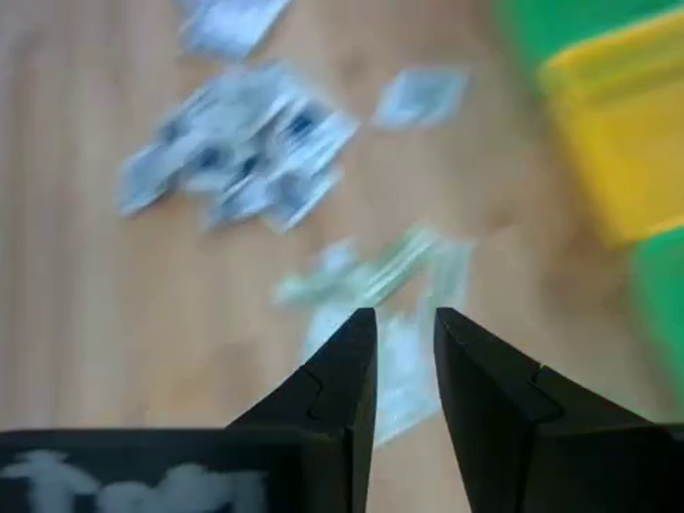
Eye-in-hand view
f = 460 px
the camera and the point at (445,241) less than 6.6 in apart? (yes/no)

No

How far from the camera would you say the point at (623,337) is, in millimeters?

About 244 mm

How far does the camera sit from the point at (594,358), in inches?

About 9.6 in

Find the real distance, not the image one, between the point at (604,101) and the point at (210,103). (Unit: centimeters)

About 26.8 cm

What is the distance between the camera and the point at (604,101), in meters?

About 0.278 m

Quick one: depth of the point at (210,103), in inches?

About 13.5 in

